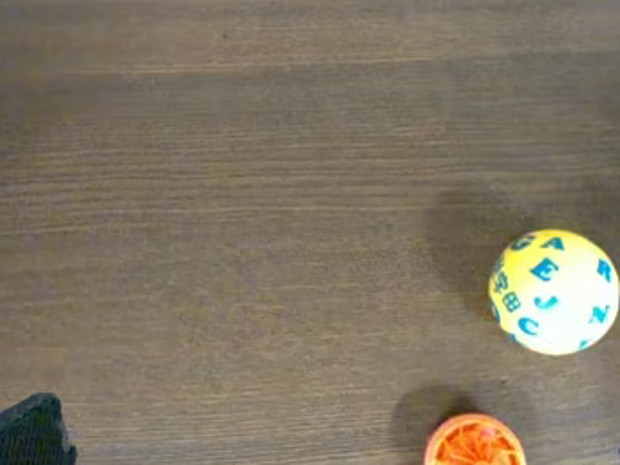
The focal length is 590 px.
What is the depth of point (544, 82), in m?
0.392
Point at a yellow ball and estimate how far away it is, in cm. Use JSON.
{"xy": [554, 286], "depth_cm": 28.9}
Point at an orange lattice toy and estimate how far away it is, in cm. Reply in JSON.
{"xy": [472, 460], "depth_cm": 29.8}
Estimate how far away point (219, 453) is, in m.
0.326
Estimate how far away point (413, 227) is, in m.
0.363
